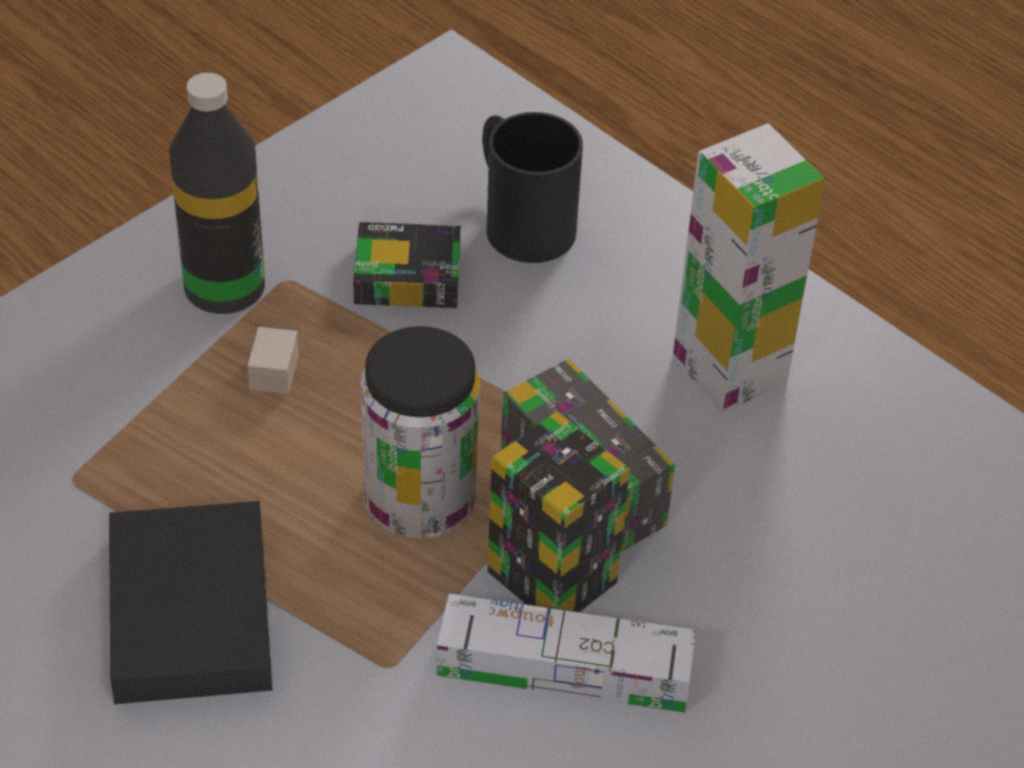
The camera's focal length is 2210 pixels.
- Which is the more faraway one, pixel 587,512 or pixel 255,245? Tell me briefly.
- Comparing pixel 255,245 and pixel 587,512, the more distant object is pixel 255,245.
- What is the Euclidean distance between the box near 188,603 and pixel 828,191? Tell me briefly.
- A string stretched from the box near 188,603 to pixel 828,191 would measure 5 feet.
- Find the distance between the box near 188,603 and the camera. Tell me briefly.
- The z-distance from the camera to the box near 188,603 is 5 feet.
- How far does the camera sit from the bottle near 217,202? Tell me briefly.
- The bottle near 217,202 is at a depth of 6 feet.
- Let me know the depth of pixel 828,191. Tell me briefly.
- Relative to the camera, pixel 828,191 sits at a depth of 10 feet.
